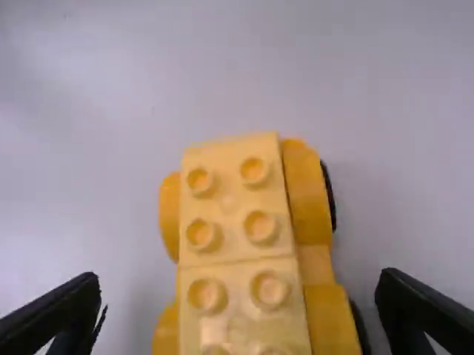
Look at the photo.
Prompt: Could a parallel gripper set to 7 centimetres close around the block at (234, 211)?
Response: yes

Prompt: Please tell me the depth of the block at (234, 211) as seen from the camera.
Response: approximately 3.3 inches

